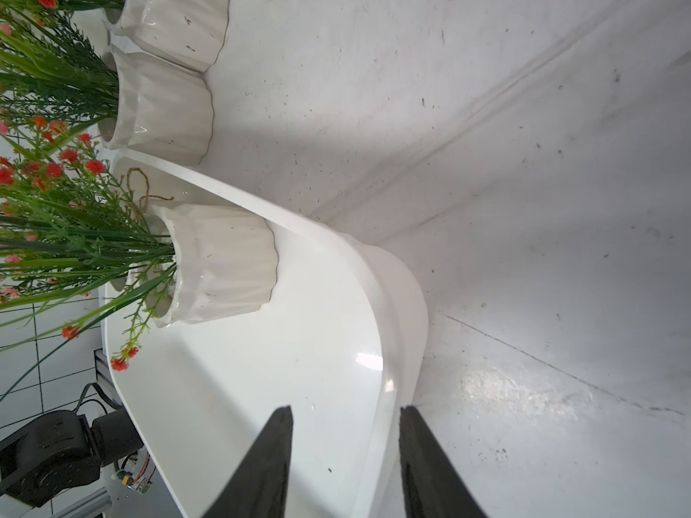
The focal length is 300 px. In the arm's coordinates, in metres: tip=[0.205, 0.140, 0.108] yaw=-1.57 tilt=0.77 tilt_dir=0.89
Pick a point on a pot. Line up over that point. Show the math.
Pot: at (176, 23)
Spot straight below the gripper: (378, 397)
Gap right in the image ≈ -0.219 m
Gap up in the image ≈ 0.235 m
Image right, in the arm's axes = (cos(yaw), sin(yaw)) = (cos(-1.57), sin(-1.57)) = (0.001, -1.000)
Image up, in the arm's axes = (-sin(yaw), cos(yaw)) = (1.000, 0.001)
Move = gap right × image right + gap up × image up = -0.219 × (0.001, -1.000) + 0.235 × (1.000, 0.001) = (0.235, 0.219) m
Goal = tip + move = (0.205, 0.140) + (0.235, 0.219) = (0.440, 0.359) m
Distance to move = √(0.235² + 0.219²) = 0.321 m
Already lined up (within 0.02 m)? 0.321 ≥ 0.02, so no
